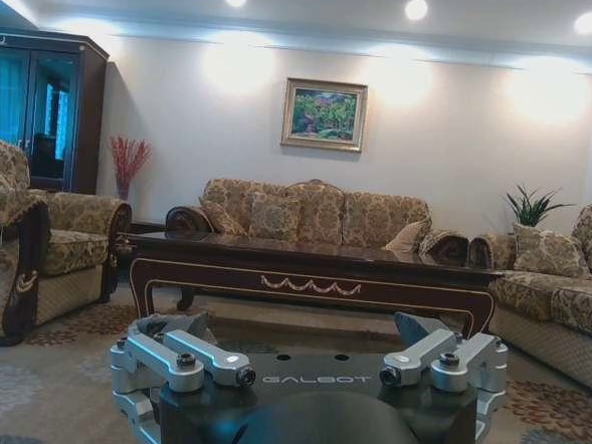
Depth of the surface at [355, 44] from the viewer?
390.5 centimeters.
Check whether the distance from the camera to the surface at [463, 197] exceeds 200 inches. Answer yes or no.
No.
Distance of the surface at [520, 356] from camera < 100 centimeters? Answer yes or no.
No.
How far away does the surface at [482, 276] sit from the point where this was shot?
179.7 centimeters.
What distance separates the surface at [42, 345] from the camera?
168.6 centimeters.
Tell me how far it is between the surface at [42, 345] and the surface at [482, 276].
199.3 centimeters.
